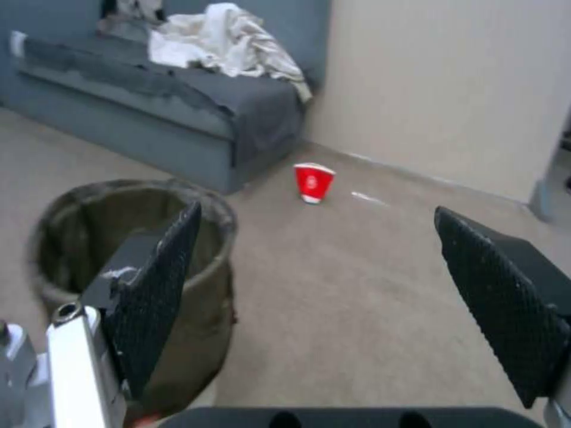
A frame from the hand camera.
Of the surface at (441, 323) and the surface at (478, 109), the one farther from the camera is the surface at (478, 109).
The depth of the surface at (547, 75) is 1.21 m.
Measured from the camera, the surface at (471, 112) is 1.34 m away.
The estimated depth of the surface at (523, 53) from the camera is 1.22 m.
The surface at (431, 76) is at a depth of 1.36 m.
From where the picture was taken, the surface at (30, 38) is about 1.22 m away.
